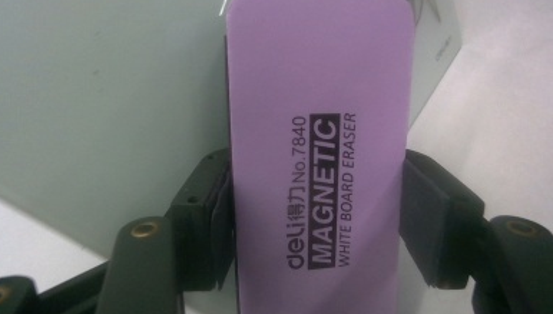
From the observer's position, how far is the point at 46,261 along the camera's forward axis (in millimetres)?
185

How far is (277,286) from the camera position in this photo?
0.264ft

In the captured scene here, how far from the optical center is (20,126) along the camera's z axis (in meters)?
0.072

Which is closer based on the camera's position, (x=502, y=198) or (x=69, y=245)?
(x=502, y=198)

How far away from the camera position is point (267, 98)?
74mm

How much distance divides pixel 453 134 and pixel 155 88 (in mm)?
153

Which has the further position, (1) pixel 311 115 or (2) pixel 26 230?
(2) pixel 26 230

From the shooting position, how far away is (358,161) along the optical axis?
0.258 ft

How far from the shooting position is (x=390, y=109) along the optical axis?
0.078 metres

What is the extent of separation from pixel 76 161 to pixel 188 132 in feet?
0.094

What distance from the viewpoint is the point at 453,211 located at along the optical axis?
6.3cm

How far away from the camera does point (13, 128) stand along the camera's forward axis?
71 mm

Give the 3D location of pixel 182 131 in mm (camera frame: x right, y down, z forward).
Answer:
(-27, -8, 91)

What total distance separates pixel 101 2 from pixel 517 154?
7.27 inches

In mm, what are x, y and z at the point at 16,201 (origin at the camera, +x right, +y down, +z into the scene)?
(-61, 10, 73)

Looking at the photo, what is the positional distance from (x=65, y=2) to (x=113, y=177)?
0.044 metres

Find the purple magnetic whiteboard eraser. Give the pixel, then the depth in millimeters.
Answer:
(315, 152), 77 millimeters
